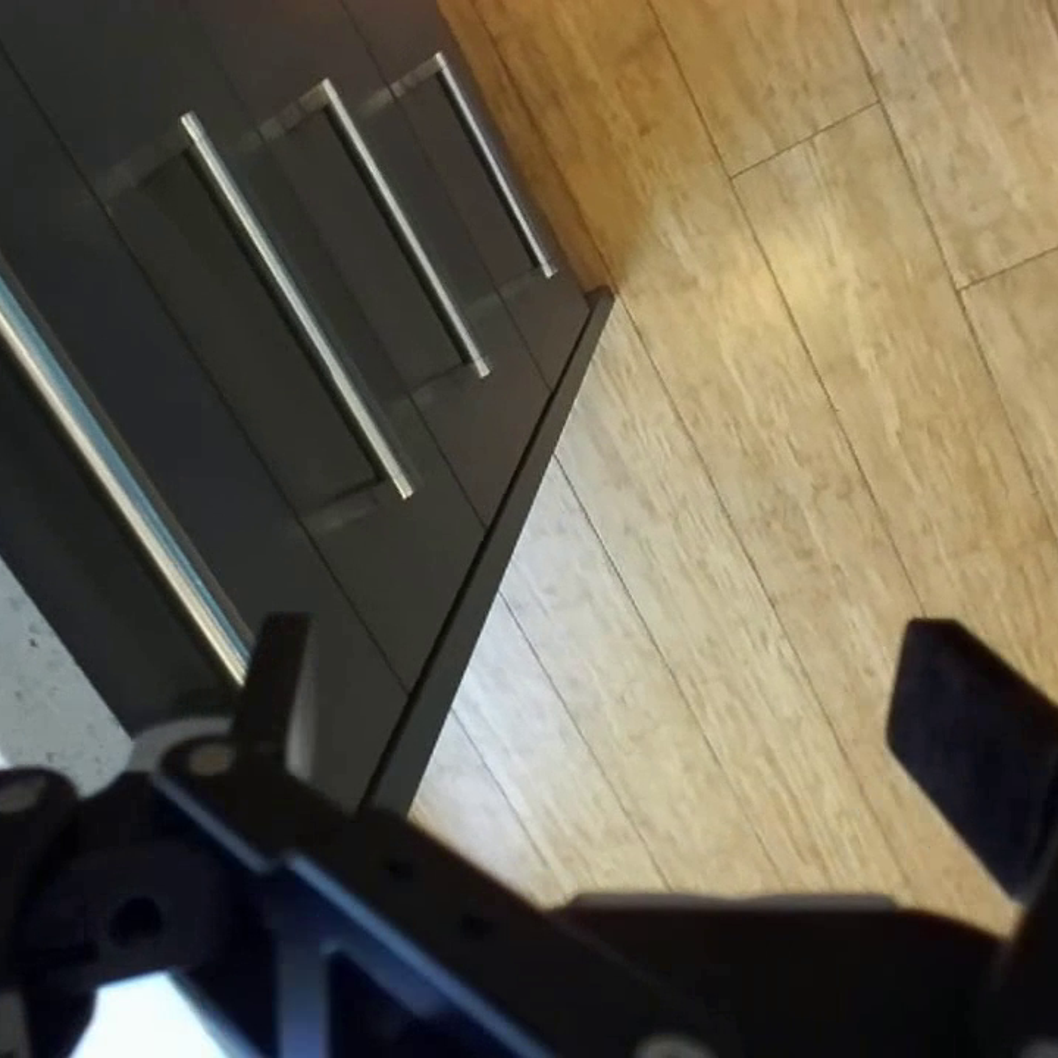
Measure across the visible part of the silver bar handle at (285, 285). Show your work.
True span ≈ 17.0 cm
Opposite edges: (184, 115), (410, 495)
Span in pixels = √((410 − 184)² + (495 − 115)²) = 442 px
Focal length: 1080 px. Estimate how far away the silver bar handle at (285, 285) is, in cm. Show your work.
Depth = focal length × true span / span in pixels = 1080 × 17.0 / 442 = 41.5 cm
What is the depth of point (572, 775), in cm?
133.2
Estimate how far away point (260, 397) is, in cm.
43.6
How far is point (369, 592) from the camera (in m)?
0.456
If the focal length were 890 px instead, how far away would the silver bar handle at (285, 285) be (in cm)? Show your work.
Depth = focal length × true span / span in pixels = 890 × 17.0 / 442 = 34.2 cm
